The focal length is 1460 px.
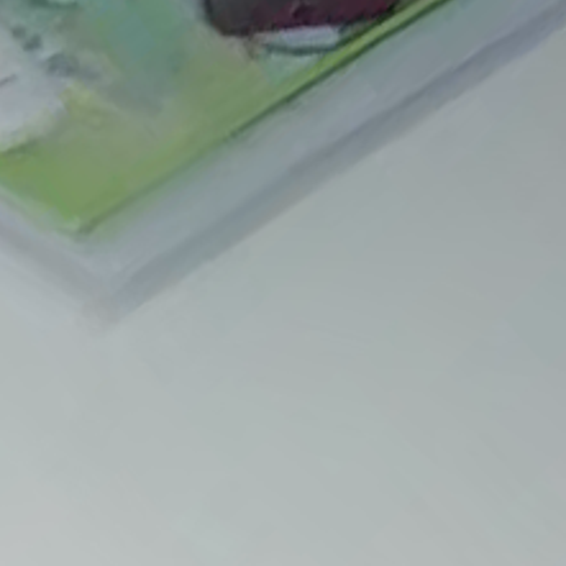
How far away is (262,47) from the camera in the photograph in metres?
0.59

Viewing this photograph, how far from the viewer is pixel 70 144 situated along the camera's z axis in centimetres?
54.9

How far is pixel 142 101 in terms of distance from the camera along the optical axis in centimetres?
55.4

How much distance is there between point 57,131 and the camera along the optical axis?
1.784ft

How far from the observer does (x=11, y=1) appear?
0.60 metres

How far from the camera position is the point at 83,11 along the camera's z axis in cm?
57.6

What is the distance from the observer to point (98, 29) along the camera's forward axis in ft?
1.89

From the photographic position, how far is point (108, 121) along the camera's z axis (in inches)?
21.77
